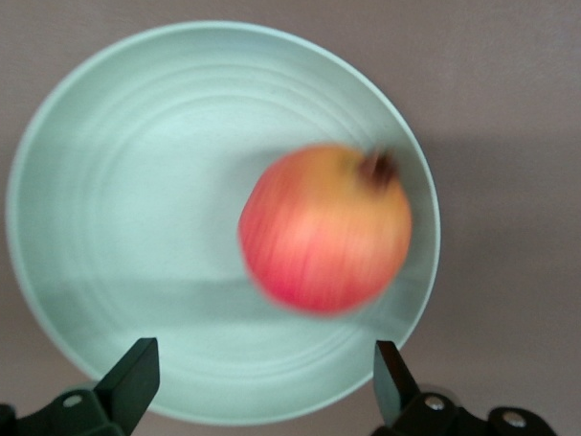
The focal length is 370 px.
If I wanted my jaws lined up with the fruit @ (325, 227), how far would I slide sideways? right: 24 millimetres
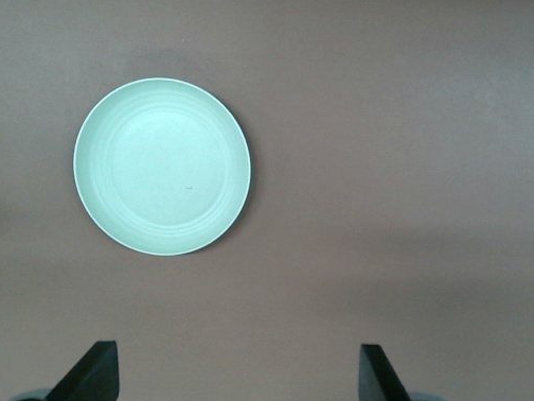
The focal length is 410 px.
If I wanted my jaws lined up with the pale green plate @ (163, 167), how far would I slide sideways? left: 126 millimetres
